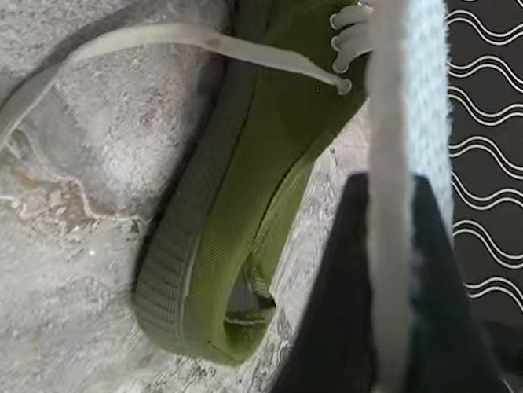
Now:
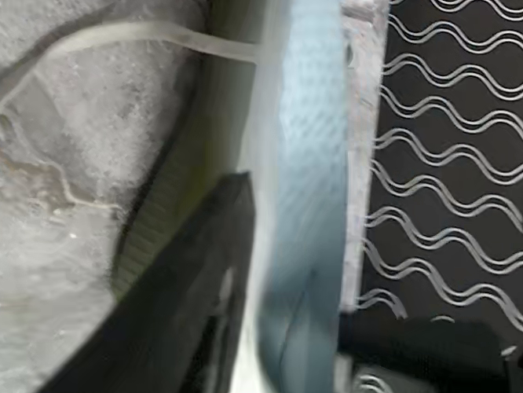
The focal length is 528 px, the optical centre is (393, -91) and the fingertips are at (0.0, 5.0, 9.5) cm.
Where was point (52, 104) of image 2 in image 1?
[71, 114]
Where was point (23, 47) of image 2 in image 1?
[40, 54]
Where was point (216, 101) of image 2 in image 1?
[240, 104]
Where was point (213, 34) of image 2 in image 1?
[239, 37]
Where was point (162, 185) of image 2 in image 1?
[184, 196]
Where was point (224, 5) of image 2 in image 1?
[250, 1]
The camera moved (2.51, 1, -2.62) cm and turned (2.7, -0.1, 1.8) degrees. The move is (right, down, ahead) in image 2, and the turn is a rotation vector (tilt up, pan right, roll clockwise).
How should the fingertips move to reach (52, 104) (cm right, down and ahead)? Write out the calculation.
Same point in image 1: (71, 114)
Lens distortion: small
Without the rotation = (71, 114) rotated by (-2.7, 0.1, -1.8) degrees = (73, 153)
Disparity in y = 153 - 104 = 49 px
Pixels from centre = 153 - (-91) = 244 px
Depth = (focal length × move down - pixels from centre × move ahead) / disparity = (528 × 1 - 244 × (-2.62)) / 49 = (528 - (-639.28)) / 49 = 1167.28 / 49 = 23.8 cm
Right of the camera ≈ -15.3 cm
Down from the camera ≈ 8.3 cm
Offset = (right, down, depth) - fingertips = (-15.3, 8.3, 23.8) - (0.0, 5.0, 9.5) = (-15.3, 3.3, 14.3) cm
Is that point where the fingertips would close? no
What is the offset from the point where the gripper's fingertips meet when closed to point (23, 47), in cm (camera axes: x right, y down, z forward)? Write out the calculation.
Same point in image 1: (40, 54)
Lens distortion: small
Without the rotation = (40, 54) rotated by (-2.7, 0.1, -1.8) degrees = (41, 92)
Disparity in y = 92 - 47 = 45 px
Pixels from centre = 92 - (-91) = 183 px
Depth = (focal length × move down - pixels from centre × move ahead) / disparity = (528 × 1 - 183 × (-2.62)) / 45 = (528 - (-479.46)) / 45 = 1007.46 / 45 = 22.4 cm
Right of the camera ≈ -15.6 cm
Down from the camera ≈ 5.5 cm
Offset = (right, down, depth) - fingertips = (-15.6, 5.5, 22.4) - (0.0, 5.0, 9.5) = (-15.6, 0.5, 12.9) cm
Is that point where the fingertips would close? no
